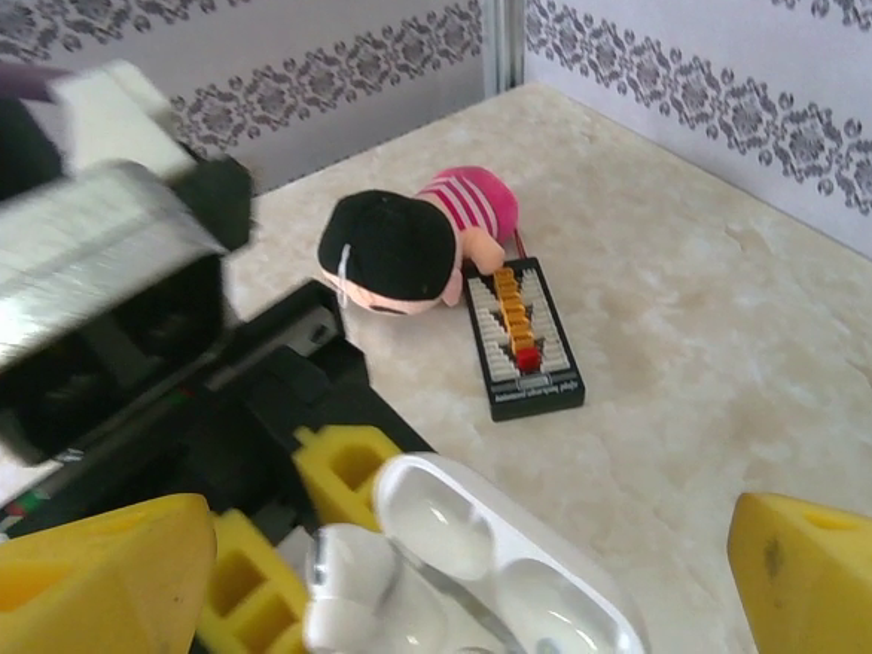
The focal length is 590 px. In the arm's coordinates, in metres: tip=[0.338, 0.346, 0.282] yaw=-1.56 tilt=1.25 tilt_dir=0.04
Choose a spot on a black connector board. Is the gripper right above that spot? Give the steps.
Black connector board: at (524, 338)
Where the gripper would land: (479, 574)
Error right in the picture ≈ 0.025 m
Error up in the picture ≈ 0.251 m
Picture right, in the arm's axes = (cos(yaw), sin(yaw)) = (cos(-1.56), sin(-1.56)) = (0.011, -1.000)
Picture up, in the arm's axes = (-sin(yaw), cos(yaw)) = (1.000, 0.011)
Move = error right × picture right + error up × picture up = 0.025 × (0.011, -1.000) + 0.251 × (1.000, 0.011) = (0.251, -0.022) m
New position = tip + move = (0.338, 0.346) + (0.251, -0.022) = (0.589, 0.324) m
Distance to move = √(0.251² + (-0.022)²) = 0.252 m
Lined up (within 0.02 m)? 0.252 ≥ 0.02, so no
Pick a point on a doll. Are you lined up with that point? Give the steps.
Doll: at (417, 245)
Where the gripper would land: (479, 574)
Error right in the picture ≈ -0.050 m
Error up in the picture ≈ 0.294 m
Picture right, in the arm's axes = (cos(yaw), sin(yaw)) = (cos(-1.56), sin(-1.56)) = (0.011, -1.000)
Picture up, in the arm's axes = (-sin(yaw), cos(yaw)) = (1.000, 0.011)
Move = error right × picture right + error up × picture up = -0.050 × (0.011, -1.000) + 0.294 × (1.000, 0.011) = (0.293, 0.053) m
New position = tip + move = (0.338, 0.346) + (0.293, 0.053) = (0.631, 0.399) m
Distance to move = √(0.293² + 0.053²) = 0.298 m
Lined up (within 0.02 m)? 0.298 ≥ 0.02, so no
